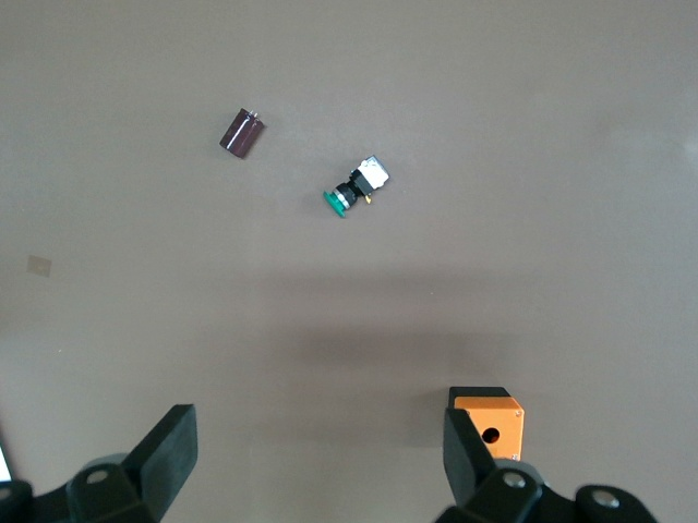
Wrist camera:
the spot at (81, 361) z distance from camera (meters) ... 0.564
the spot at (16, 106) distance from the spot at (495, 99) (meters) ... 0.586
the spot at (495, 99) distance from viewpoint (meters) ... 0.512
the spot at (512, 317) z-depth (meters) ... 0.556
